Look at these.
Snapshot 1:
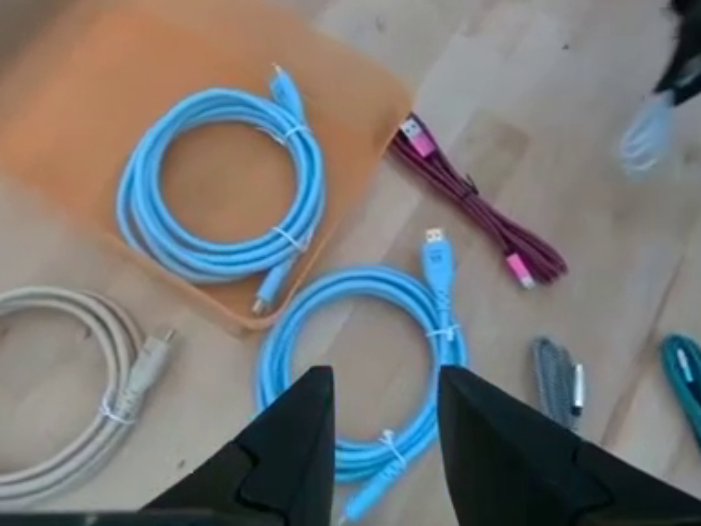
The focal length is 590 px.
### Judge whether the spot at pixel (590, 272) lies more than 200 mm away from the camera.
yes

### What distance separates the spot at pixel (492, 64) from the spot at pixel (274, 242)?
approx. 238 mm

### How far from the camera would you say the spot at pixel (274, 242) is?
approx. 382 mm

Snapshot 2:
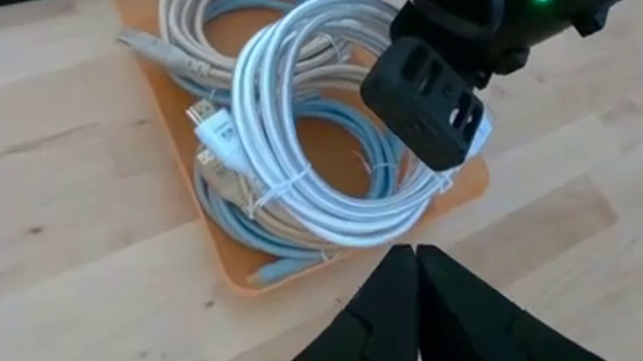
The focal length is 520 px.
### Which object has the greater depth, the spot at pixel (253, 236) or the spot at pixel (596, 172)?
the spot at pixel (596, 172)

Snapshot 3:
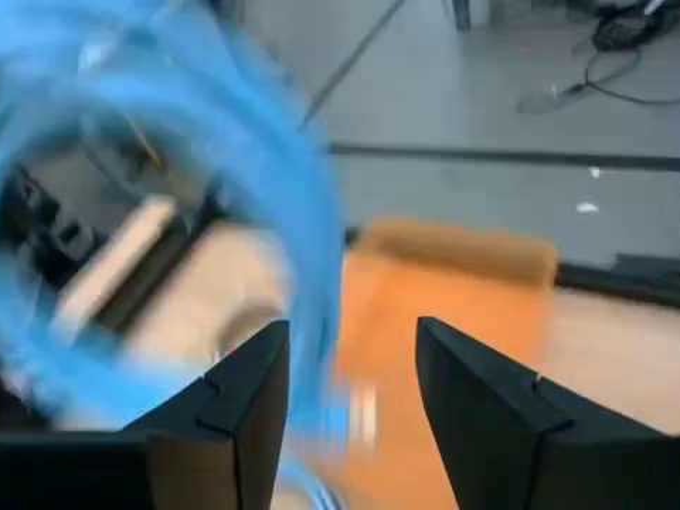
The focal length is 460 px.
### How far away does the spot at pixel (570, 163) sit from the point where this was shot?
approx. 1729 mm

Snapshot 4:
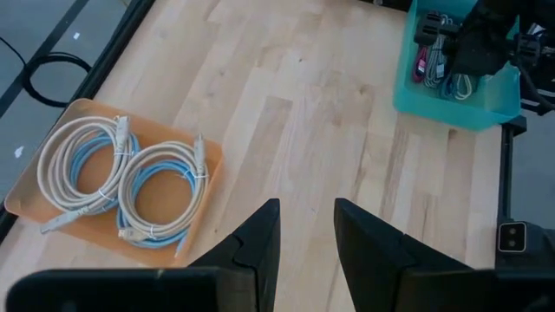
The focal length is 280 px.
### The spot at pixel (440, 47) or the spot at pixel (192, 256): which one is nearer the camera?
the spot at pixel (192, 256)

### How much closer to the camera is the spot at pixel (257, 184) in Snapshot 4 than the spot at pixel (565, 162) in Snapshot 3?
1282 mm

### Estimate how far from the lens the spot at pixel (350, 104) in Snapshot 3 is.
approx. 2493 mm

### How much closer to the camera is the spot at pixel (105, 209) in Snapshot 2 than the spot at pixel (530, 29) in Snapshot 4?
62 mm

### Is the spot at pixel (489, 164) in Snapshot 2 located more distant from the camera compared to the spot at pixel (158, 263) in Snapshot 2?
yes

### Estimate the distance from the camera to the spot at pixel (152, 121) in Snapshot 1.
approx. 417 mm

